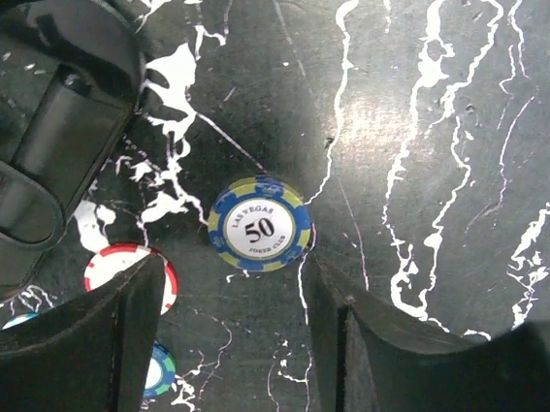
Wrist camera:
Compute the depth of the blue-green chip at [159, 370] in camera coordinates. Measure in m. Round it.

0.20 meters

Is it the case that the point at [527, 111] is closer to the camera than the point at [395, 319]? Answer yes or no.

no

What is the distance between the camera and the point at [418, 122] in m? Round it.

0.15 meters

